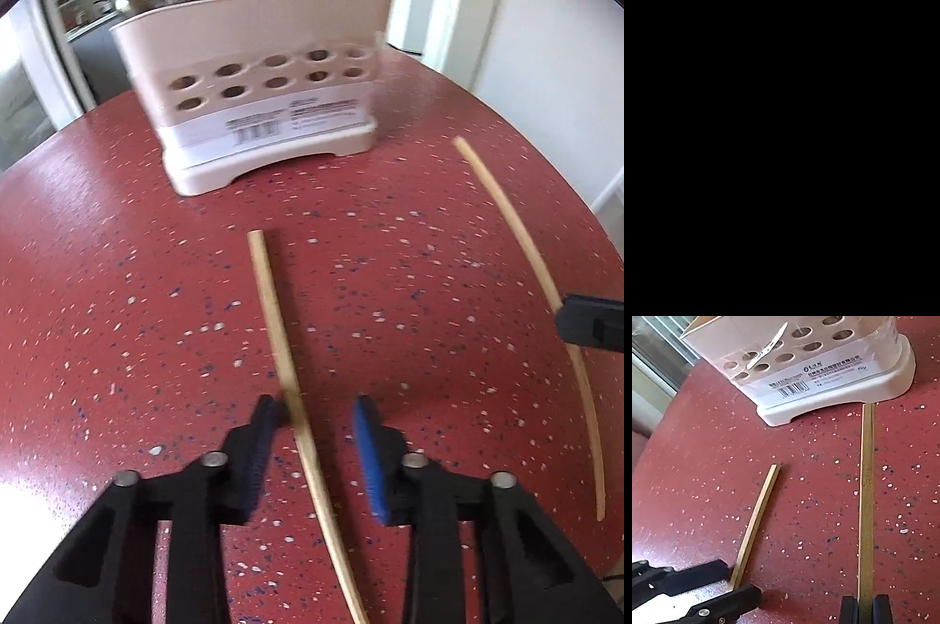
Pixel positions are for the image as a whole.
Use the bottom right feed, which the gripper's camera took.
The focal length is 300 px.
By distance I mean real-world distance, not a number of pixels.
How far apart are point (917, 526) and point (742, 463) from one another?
0.625 feet

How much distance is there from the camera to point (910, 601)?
0.441ft

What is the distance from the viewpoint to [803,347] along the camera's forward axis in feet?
0.693

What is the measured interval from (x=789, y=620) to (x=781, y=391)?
0.601ft

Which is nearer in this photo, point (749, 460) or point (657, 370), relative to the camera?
point (749, 460)

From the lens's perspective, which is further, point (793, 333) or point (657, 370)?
point (657, 370)

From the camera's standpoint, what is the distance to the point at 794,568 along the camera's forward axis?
0.192 metres

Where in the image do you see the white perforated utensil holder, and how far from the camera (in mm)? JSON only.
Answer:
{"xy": [816, 357], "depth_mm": 216}

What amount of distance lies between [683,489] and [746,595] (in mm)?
208

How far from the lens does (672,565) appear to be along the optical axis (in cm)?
29.2

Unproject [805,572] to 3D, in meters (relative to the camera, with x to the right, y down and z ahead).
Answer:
(0.011, 0.065, 0.186)

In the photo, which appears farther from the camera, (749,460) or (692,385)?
(692,385)

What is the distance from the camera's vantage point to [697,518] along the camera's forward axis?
0.303m

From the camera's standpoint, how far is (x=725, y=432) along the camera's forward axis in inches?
14.39

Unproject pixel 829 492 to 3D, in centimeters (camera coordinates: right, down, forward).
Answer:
(3.0, 1.6, 21.0)

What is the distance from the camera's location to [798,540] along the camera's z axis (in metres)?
0.204

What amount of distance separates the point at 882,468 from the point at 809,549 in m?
0.073

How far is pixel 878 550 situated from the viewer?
162 mm
